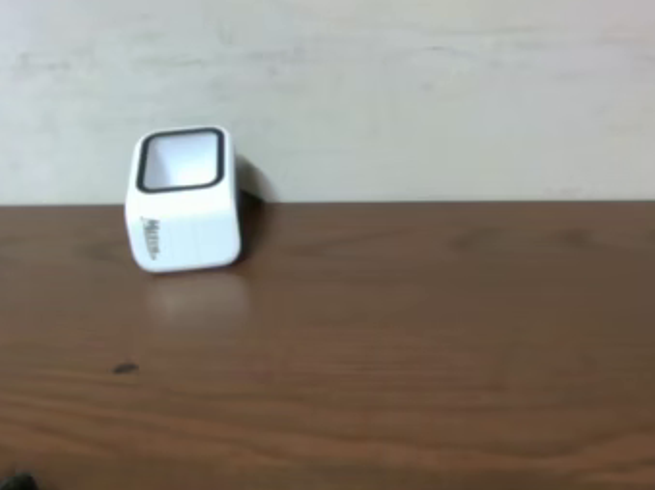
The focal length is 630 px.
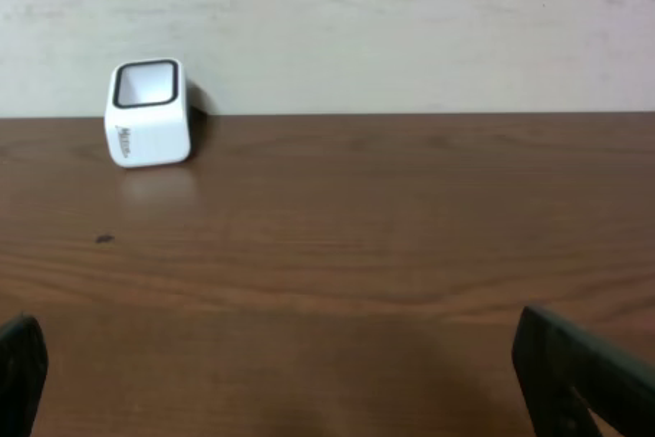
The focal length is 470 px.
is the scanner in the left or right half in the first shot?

left

